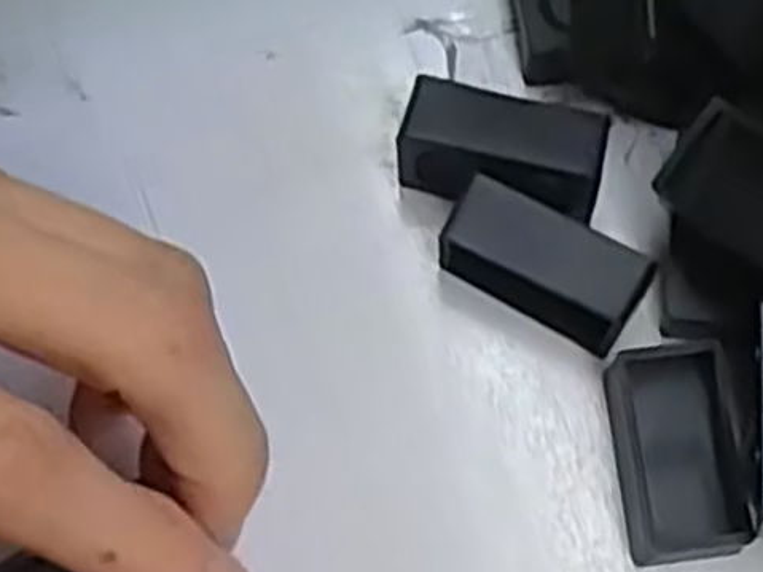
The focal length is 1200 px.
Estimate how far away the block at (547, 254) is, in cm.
24.8
